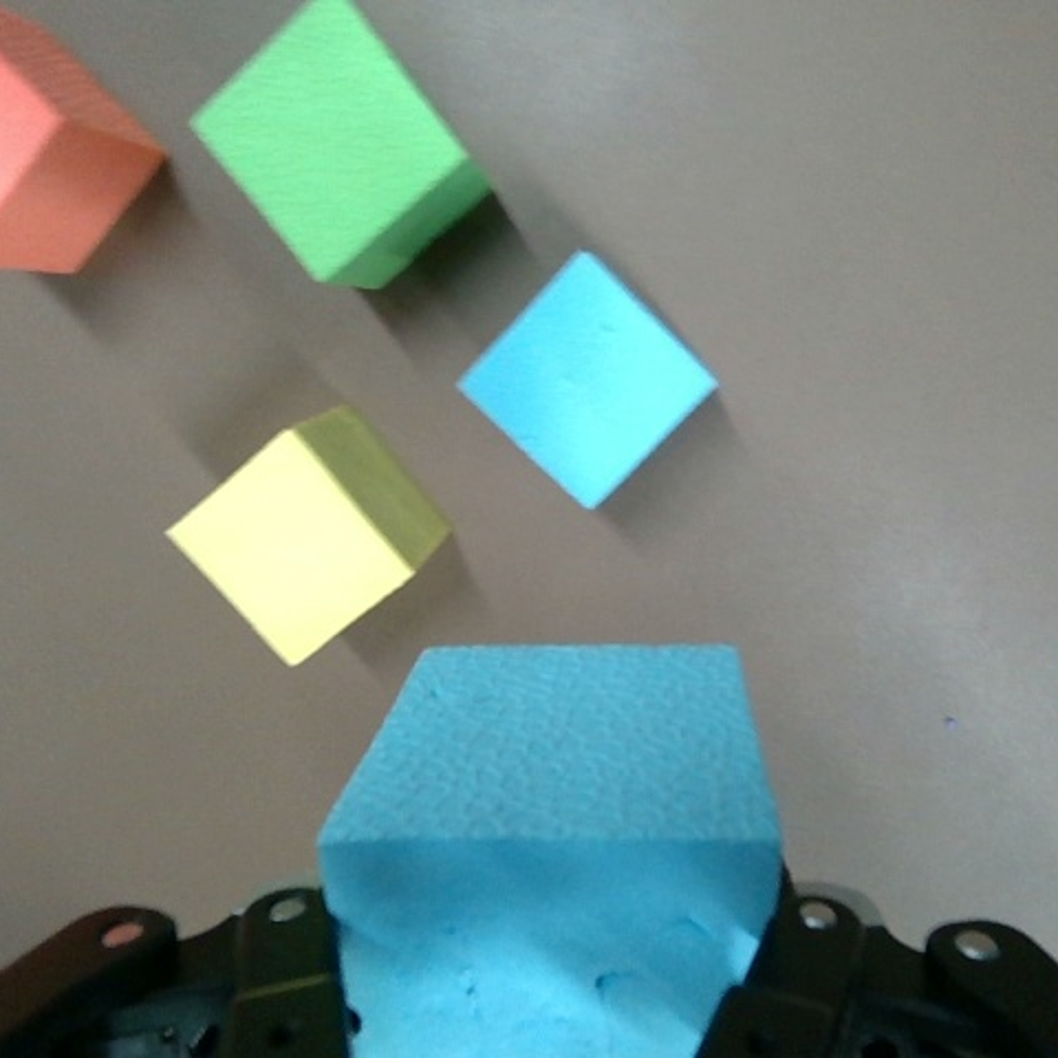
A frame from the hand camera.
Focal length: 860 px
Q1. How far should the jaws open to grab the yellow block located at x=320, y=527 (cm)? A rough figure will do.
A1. 8 centimetres

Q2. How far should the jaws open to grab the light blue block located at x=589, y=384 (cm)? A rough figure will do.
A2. 6 centimetres

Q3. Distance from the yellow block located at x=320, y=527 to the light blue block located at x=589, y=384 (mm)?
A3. 104 millimetres

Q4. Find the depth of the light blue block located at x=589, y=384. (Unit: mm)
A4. 272 millimetres

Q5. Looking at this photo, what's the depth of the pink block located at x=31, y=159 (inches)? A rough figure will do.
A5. 10 inches

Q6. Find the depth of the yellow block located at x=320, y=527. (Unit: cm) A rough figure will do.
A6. 29 centimetres

